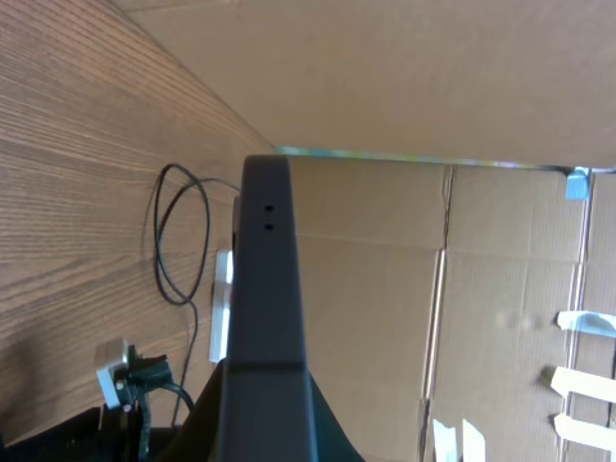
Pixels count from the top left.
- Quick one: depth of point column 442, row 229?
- 1.100 m.
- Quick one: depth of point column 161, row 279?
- 0.547 m.
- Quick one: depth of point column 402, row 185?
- 1.118 m.
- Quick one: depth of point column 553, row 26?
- 0.436 m.
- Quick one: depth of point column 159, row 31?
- 0.459 m.
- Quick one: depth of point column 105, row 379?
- 0.291 m.
